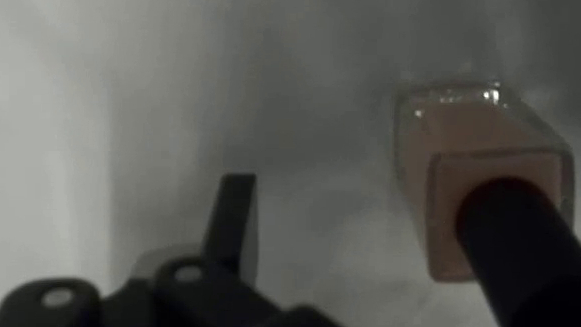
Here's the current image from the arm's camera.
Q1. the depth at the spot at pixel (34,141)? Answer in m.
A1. ~0.173 meters

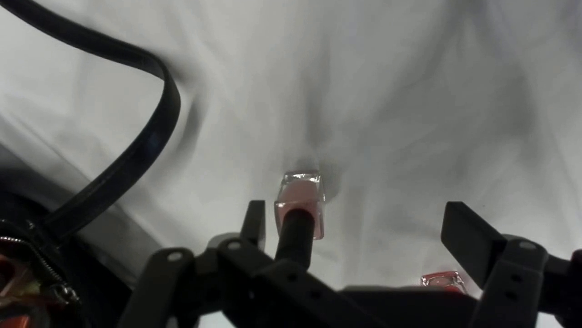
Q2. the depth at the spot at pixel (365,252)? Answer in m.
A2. ~0.241 meters

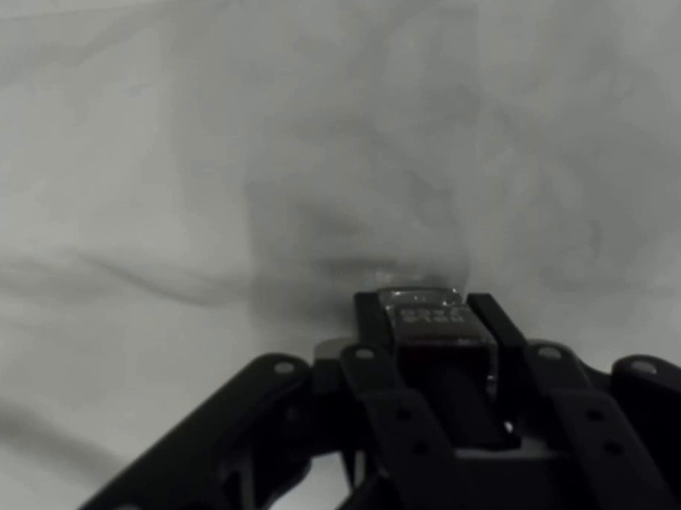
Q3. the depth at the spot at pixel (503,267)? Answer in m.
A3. ~0.183 meters

